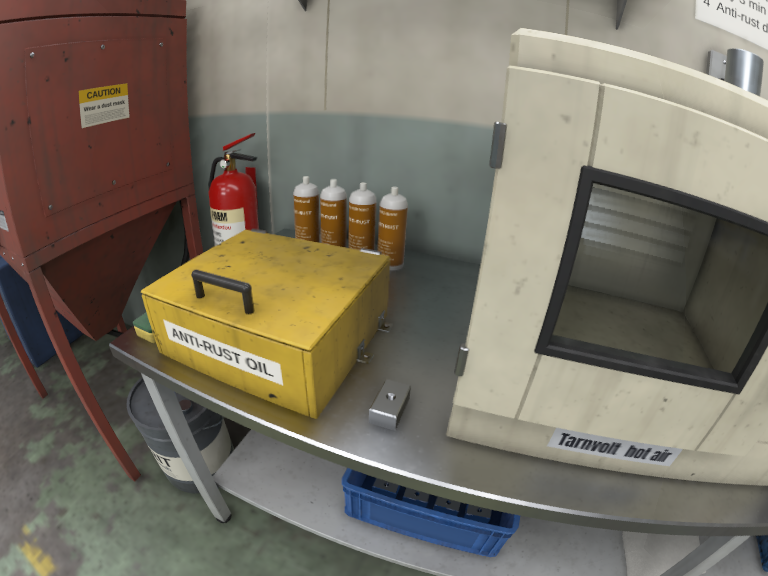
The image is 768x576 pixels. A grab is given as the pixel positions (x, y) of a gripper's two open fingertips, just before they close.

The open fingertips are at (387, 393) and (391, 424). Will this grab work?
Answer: No

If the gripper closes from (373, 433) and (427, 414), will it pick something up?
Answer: No

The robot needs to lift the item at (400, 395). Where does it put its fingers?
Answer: [[369, 402], [410, 414]]

